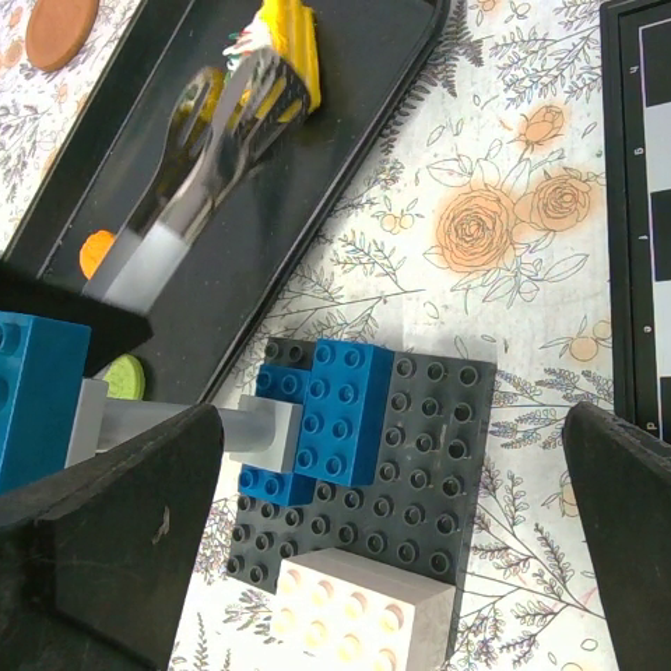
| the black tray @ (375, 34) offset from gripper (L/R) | left by 0.01 metres |
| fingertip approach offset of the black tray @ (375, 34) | 0.26 metres |
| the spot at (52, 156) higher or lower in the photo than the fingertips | higher |
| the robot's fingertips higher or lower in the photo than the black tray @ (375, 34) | lower |
